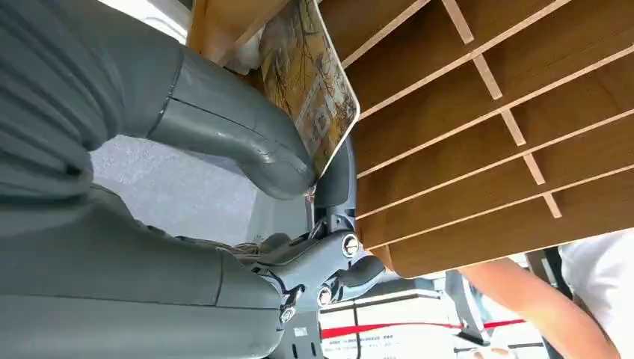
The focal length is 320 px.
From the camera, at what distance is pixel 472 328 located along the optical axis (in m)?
3.155
